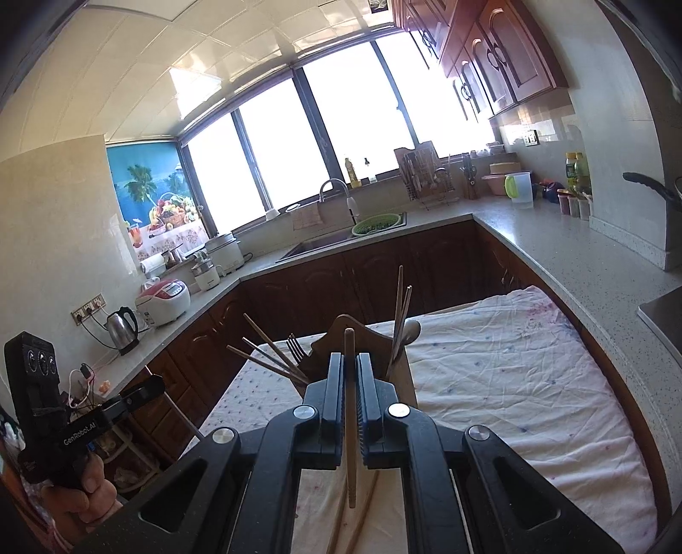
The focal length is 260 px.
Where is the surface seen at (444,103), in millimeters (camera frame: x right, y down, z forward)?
(728, -1408, 1485)

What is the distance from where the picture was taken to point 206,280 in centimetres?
159.4

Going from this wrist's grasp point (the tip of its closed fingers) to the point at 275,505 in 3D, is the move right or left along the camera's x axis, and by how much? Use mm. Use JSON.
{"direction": "left", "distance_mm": 16}

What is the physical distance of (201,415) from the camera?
3.551 ft

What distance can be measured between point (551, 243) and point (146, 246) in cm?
235.6

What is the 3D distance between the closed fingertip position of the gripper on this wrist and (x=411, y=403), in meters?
0.25

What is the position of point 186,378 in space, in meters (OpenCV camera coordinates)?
(-0.788, 0.421, 1.070)

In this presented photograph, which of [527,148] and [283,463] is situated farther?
[527,148]

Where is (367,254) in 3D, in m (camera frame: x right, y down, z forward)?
(0.108, -0.199, 1.366)

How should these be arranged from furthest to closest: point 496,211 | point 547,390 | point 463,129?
point 463,129, point 496,211, point 547,390

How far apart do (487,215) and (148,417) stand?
175.2cm

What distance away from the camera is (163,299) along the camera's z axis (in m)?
1.11

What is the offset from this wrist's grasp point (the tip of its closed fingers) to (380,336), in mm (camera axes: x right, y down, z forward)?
(41, 19, 197)

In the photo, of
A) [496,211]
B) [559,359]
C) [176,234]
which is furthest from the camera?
[176,234]

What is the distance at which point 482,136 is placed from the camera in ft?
4.86

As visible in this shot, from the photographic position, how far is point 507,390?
328 mm

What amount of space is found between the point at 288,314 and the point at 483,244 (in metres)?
1.20

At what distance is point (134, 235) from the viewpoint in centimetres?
145.1

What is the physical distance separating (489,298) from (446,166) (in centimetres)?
119.2

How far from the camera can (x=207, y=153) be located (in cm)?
200.1

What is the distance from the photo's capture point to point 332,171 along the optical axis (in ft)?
6.20

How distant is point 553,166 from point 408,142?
1.08m

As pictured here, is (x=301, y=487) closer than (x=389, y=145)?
Yes

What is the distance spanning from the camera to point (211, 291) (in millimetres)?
1527

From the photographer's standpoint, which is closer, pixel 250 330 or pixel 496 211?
pixel 496 211

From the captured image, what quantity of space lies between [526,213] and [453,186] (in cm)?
66.0

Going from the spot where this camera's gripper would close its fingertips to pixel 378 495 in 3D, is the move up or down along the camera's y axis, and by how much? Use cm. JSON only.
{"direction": "down", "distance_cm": 22.3}
